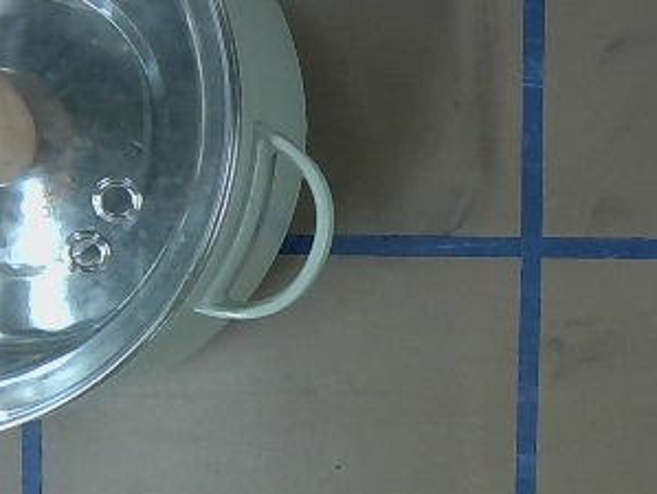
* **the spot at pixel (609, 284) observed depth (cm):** 47.1
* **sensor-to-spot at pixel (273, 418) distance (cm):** 50.1
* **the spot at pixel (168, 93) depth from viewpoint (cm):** 43.0
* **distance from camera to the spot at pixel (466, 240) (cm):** 48.1
